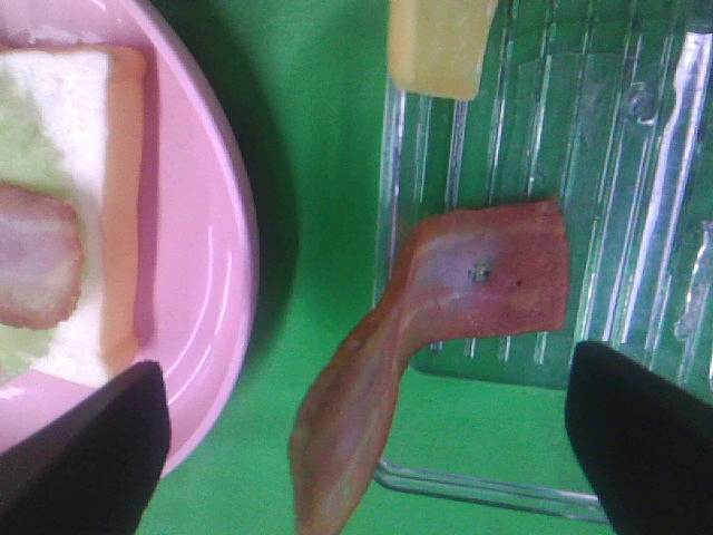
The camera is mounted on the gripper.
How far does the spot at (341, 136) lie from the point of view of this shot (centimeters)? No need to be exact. 17
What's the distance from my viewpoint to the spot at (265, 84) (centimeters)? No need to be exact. 17
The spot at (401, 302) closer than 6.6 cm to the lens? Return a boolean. false
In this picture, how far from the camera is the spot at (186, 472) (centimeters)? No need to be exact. 22
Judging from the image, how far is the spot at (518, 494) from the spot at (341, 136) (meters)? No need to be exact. 0.14
